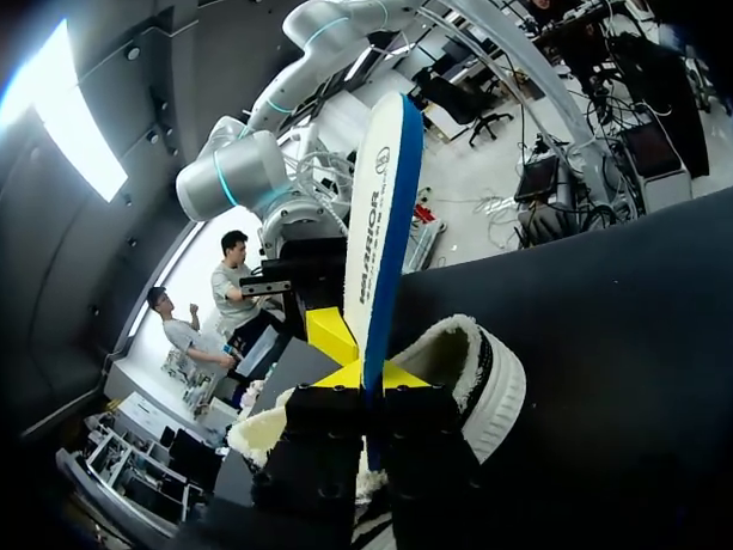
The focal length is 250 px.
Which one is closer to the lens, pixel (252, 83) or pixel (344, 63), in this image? Pixel (344, 63).
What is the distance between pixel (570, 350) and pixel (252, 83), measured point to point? 4.504 m.
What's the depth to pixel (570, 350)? 0.107 m.
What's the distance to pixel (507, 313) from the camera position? 0.166 m.
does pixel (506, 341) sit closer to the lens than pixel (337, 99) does Yes.
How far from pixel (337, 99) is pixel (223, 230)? 3.766 m.
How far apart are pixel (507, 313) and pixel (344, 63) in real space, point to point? 0.547 m.
